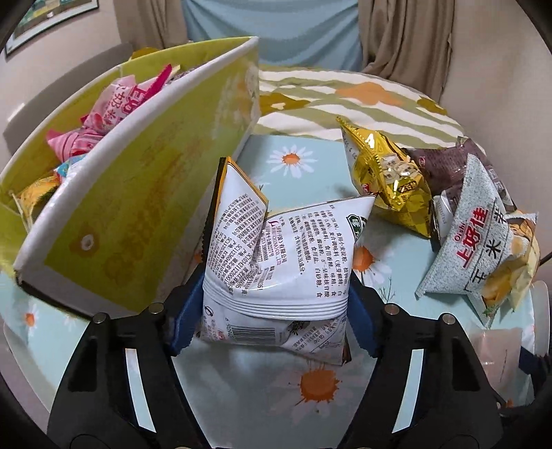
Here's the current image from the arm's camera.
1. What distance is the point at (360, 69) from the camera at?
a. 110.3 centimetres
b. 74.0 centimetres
a
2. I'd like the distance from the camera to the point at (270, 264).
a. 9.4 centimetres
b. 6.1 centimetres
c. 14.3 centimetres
a
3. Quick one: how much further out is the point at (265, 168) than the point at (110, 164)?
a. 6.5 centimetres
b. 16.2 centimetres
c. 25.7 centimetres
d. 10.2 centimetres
b
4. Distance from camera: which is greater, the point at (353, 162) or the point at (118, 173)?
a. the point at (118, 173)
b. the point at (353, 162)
b
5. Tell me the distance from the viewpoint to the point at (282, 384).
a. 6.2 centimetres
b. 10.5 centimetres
b
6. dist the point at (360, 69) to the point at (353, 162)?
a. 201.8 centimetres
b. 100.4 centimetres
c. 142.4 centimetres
c
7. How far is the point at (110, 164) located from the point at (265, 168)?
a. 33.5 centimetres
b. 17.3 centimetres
b
